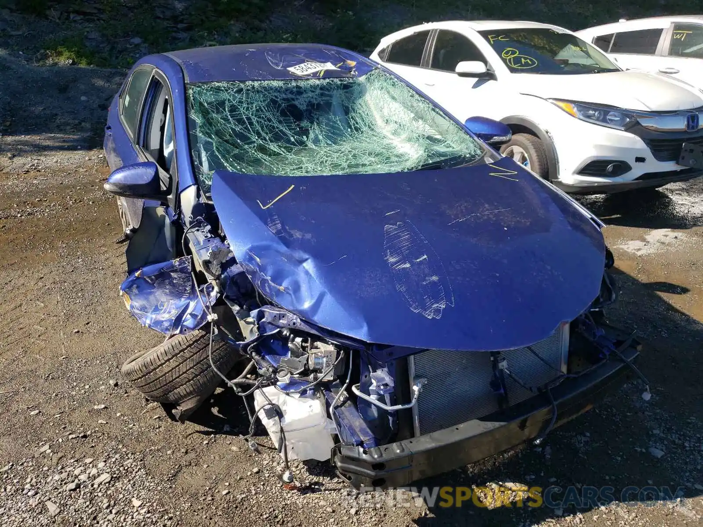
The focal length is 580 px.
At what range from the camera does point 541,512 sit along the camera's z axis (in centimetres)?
257

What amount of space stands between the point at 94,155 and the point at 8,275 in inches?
118

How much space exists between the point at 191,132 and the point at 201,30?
926cm

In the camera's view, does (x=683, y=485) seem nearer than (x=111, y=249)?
Yes

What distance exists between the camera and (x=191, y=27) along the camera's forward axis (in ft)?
37.7

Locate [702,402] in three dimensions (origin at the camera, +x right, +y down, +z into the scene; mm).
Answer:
(1932, 766, 3195)

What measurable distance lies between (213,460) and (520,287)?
1.70m

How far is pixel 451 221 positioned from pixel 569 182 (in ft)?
10.7

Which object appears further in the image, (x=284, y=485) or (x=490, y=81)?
(x=490, y=81)

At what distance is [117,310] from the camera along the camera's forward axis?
4.11m

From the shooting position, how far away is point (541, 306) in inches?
93.4

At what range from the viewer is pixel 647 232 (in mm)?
5375

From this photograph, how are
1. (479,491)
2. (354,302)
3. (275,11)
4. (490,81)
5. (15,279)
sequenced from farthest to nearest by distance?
(275,11)
(490,81)
(15,279)
(479,491)
(354,302)

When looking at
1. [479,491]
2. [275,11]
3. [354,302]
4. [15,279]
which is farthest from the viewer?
[275,11]

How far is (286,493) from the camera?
105 inches

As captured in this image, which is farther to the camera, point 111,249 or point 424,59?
point 424,59

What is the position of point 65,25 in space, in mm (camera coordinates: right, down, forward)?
(-5230, -4354, 10617)

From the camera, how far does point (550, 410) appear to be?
7.75 ft

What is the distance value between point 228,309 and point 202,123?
120cm

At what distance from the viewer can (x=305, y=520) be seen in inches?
99.9

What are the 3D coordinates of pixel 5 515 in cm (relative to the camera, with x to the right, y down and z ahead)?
(-153, 112, 257)

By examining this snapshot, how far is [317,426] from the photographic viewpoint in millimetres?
2410

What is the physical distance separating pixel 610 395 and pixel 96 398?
8.90 ft
